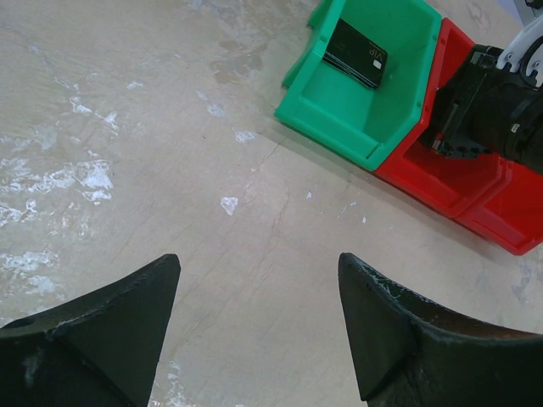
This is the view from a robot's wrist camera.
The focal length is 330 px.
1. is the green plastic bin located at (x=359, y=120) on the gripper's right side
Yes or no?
Yes
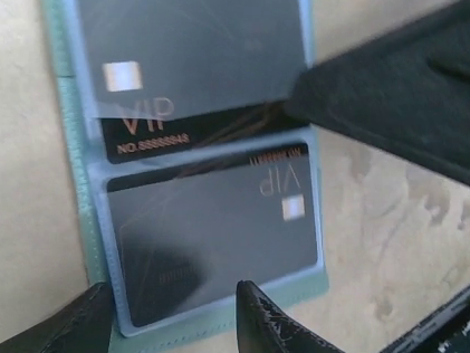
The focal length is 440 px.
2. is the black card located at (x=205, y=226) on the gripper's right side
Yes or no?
Yes
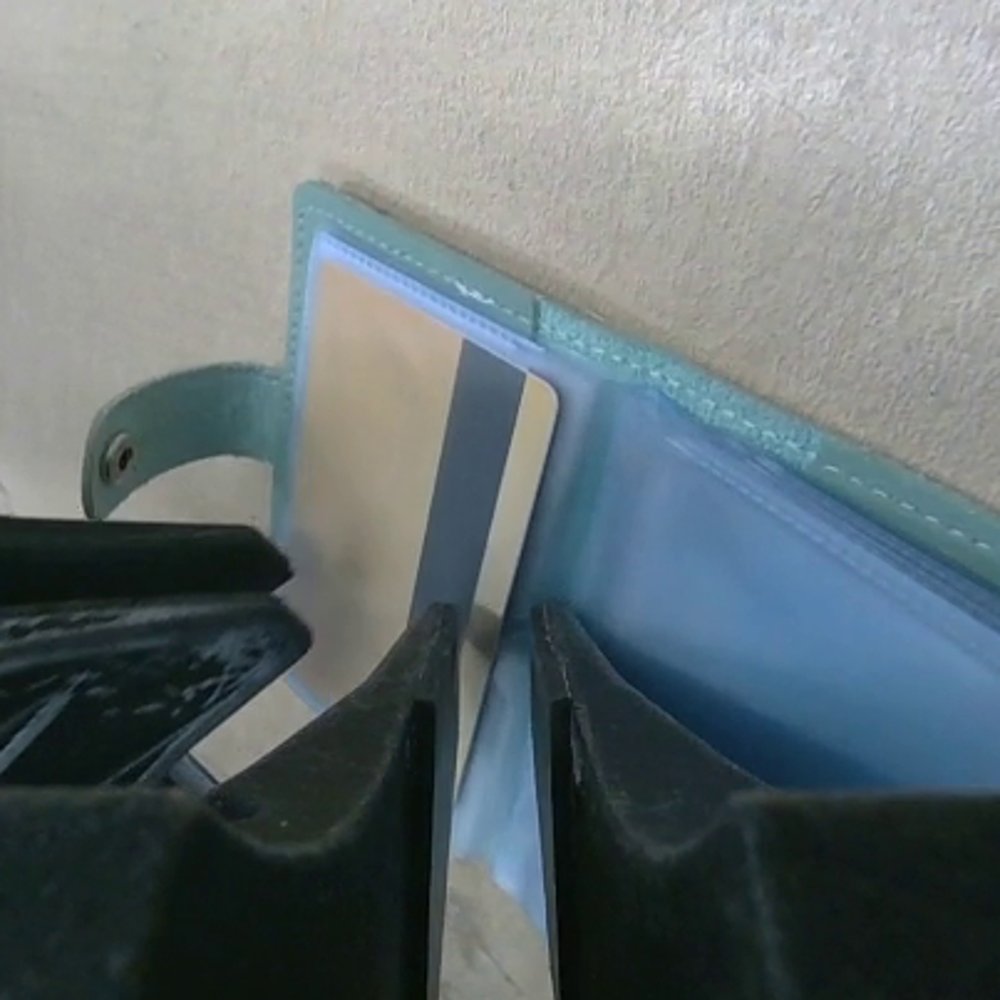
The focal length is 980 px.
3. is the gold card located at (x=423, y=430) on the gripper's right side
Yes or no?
No
